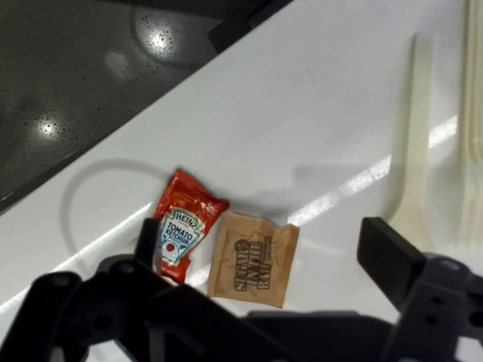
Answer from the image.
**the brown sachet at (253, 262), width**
around 5.0 centimetres

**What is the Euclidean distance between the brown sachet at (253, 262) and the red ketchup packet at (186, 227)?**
around 4.9 centimetres

